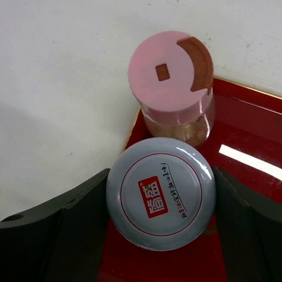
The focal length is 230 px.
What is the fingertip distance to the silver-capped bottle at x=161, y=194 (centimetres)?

~3 cm.

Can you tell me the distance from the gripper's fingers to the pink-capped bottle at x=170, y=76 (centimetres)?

~6 cm.

